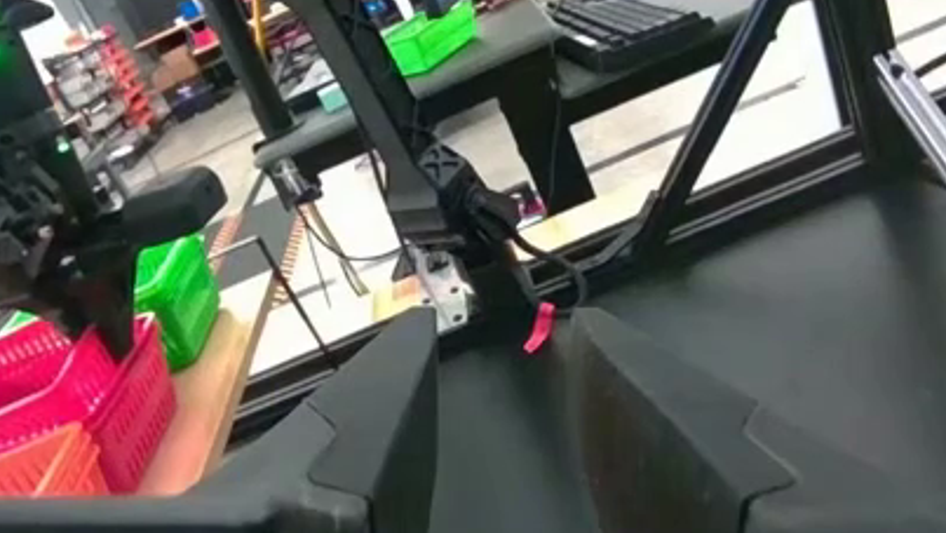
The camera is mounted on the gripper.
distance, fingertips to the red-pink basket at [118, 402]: 39.3 centimeters
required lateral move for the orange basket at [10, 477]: Left
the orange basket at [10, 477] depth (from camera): 40.5 centimeters
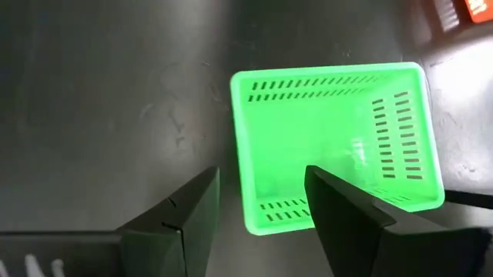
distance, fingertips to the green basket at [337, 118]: 15.9 centimeters
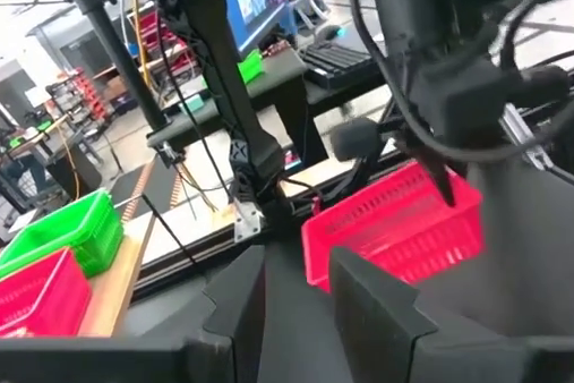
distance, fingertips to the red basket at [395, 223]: 35.8 centimeters
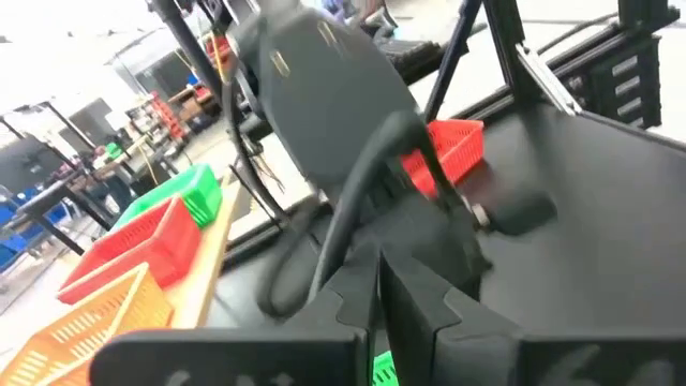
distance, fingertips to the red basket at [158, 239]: 36.7 centimeters
